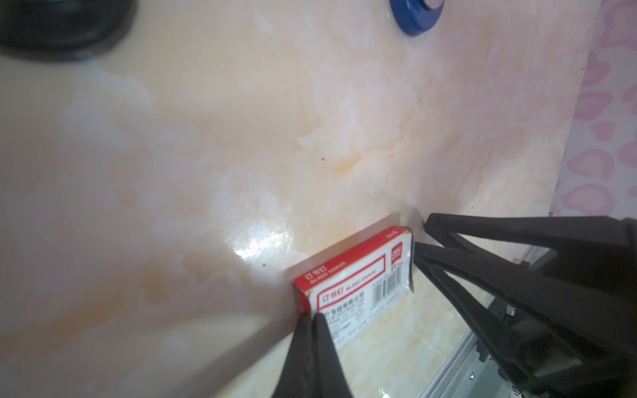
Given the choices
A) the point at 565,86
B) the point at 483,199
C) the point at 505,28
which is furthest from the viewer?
the point at 565,86

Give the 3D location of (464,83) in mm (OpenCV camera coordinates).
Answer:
(103, -72, 149)

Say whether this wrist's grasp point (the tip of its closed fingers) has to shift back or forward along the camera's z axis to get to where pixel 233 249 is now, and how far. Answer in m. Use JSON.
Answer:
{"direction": "back", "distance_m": 0.018}

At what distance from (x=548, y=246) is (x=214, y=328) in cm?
15.8

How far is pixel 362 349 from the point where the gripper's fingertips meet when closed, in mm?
66

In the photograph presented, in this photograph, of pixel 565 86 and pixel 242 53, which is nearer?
pixel 242 53

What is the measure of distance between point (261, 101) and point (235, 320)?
0.07 metres

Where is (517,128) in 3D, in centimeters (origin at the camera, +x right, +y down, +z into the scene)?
(22.1, -6.9, 23.6)

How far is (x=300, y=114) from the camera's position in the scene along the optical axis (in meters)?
0.08

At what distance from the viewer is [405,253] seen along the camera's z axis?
0.12 meters

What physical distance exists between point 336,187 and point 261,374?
8.1 centimetres

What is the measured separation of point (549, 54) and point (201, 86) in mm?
377

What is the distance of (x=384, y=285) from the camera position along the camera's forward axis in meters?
0.12

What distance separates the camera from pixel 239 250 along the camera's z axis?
7.8cm

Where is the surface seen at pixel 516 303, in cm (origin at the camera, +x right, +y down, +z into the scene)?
(9.1, 4.4, 9.8)

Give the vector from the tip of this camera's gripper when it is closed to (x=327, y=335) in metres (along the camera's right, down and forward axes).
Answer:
(0.007, -0.006, -0.016)

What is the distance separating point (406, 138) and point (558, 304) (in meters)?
0.09

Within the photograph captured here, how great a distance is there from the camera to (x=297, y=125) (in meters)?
0.08

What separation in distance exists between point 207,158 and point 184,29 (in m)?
0.03

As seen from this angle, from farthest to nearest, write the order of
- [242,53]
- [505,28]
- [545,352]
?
[505,28], [545,352], [242,53]

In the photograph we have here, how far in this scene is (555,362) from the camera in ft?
0.32

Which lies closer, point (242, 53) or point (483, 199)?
point (242, 53)

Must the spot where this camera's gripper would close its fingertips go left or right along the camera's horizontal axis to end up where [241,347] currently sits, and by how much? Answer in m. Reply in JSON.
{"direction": "left", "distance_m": 0.026}

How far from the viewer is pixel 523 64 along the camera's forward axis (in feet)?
0.68

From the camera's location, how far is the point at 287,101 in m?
0.08

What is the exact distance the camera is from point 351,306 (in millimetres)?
103

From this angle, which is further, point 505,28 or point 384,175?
point 505,28
